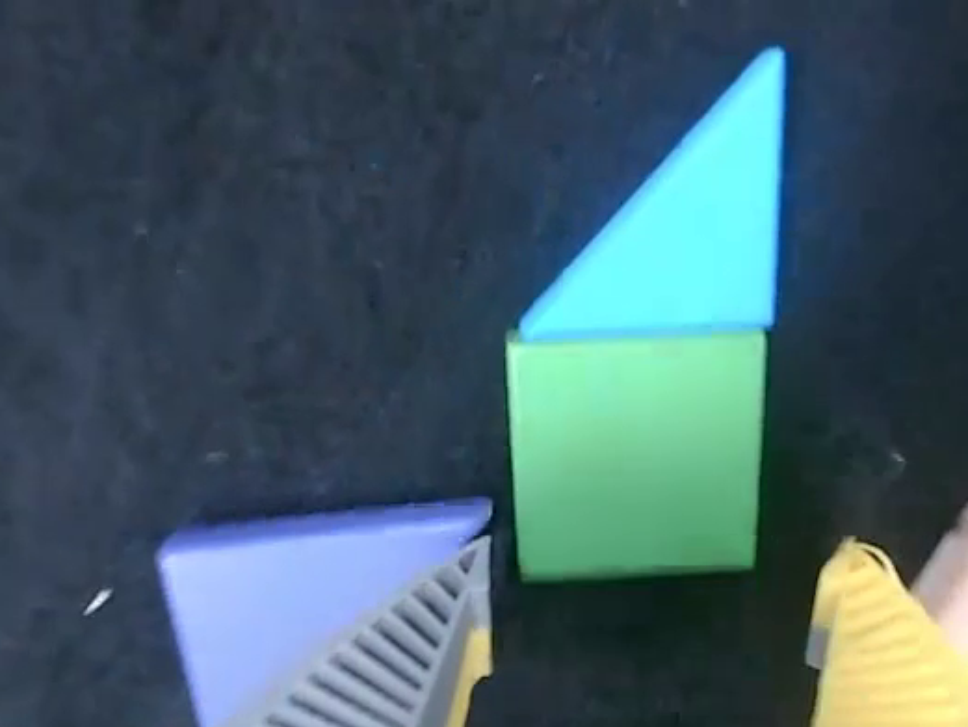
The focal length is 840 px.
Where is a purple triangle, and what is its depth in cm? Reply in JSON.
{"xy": [262, 590], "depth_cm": 11.9}
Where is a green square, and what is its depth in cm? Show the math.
Position in the image: (634, 432)
Edges: (514, 459), (759, 451)
Size in the image = sqrt((759 - 514)**2 + (459 - 451)**2) = 245 px
True size ~ 3.5 cm
Depth = focal length * true size / size in the image = 840 * 3.5 / 245 = 12.0 cm
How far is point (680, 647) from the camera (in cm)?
13.0
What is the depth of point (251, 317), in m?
0.11
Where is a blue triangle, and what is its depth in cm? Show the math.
Position in the image: (684, 259)
Edges: (643, 186), (774, 304)
Size in the image = sqrt((774 - 643)**2 + (304 - 186)**2) = 176 px
True size ~ 2.3 cm
Depth = focal length * true size / size in the image = 840 * 2.3 / 176 = 11.0 cm
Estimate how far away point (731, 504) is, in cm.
12.2
